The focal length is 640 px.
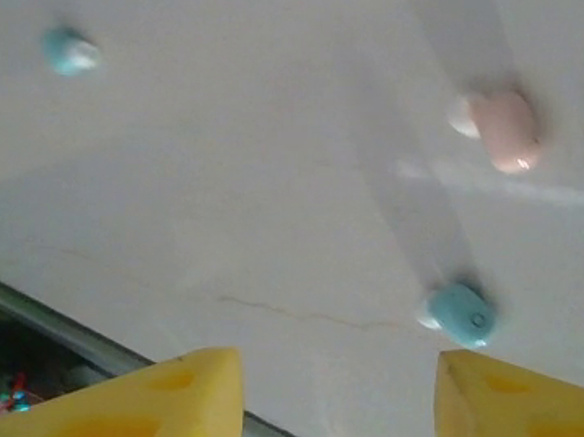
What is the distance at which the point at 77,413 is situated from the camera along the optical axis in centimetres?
7.5

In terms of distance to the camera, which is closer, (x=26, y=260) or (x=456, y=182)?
(x=456, y=182)

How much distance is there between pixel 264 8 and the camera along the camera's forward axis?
0.684 feet

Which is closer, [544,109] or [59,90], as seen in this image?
[544,109]

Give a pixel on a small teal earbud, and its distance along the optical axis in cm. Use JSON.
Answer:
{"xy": [70, 51], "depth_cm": 27.2}

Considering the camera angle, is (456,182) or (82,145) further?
(82,145)

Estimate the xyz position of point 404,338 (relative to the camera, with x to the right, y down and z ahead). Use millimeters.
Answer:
(41, 43, 235)

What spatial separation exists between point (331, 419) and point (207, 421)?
22.1 centimetres

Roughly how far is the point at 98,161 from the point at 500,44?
0.21 meters

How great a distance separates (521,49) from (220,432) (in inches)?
4.96

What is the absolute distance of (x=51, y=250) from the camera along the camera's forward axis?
0.39 m

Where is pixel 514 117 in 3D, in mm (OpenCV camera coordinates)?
(61, -27, 169)

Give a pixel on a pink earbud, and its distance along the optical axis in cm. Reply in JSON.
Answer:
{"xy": [511, 129], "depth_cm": 17.0}

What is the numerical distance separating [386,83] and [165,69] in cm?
10.2

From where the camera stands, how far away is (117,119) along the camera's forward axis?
28.9cm

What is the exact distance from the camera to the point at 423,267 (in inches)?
8.45

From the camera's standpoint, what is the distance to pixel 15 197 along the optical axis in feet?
1.27

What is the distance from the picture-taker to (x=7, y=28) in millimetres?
315

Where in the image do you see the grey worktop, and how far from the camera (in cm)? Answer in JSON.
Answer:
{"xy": [139, 186], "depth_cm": 30.0}

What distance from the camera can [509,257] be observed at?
192mm
